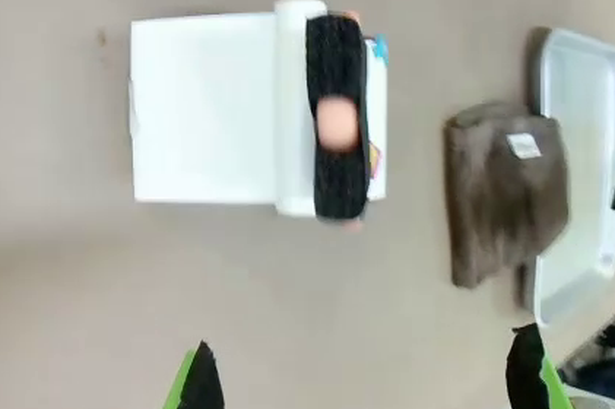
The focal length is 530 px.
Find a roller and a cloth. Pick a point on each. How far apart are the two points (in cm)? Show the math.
Roller: at (333, 123), depth ≈ 19.9 cm
Cloth: at (504, 193), depth ≈ 49.4 cm
Offset across the image ≈ 17.8 cm
Depth offset = 49.4 − 19.9 = 29.5 cm
Total distance = √(offset across the image² + depth offset²) = √(17.8² + 29.5²) = 34.5 cm
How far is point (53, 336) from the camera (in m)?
0.270
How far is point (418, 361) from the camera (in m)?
0.481
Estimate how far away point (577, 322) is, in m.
0.733
